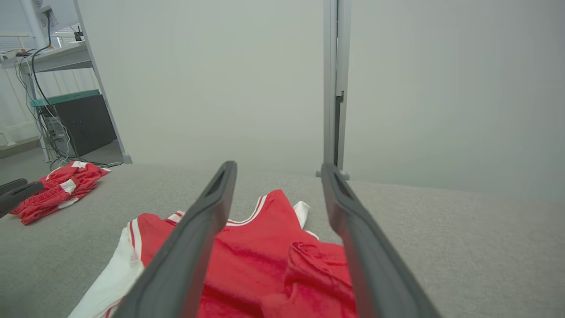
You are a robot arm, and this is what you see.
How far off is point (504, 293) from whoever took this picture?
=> 19 centimetres.
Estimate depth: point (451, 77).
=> 52 centimetres.
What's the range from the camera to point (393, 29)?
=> 52 centimetres.
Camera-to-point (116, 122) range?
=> 96 centimetres.
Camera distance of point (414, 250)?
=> 25 centimetres.
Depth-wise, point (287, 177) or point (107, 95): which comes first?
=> Point (287, 177).
